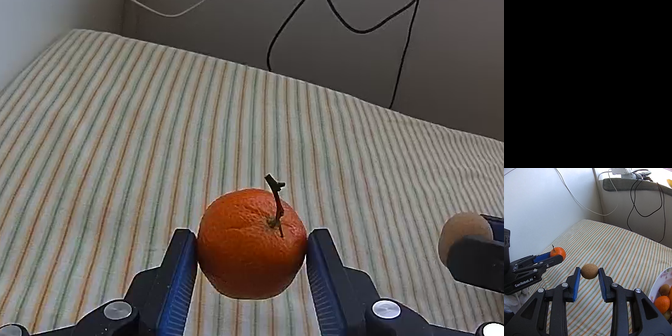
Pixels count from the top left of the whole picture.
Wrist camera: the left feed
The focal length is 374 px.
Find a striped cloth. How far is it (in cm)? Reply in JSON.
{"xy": [77, 165], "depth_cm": 20.2}
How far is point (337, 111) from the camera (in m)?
0.32
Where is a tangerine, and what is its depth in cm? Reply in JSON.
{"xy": [252, 251], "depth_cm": 10.7}
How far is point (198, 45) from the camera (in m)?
0.51
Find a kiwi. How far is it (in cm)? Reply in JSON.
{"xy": [461, 229], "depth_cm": 14.3}
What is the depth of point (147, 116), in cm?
25.0
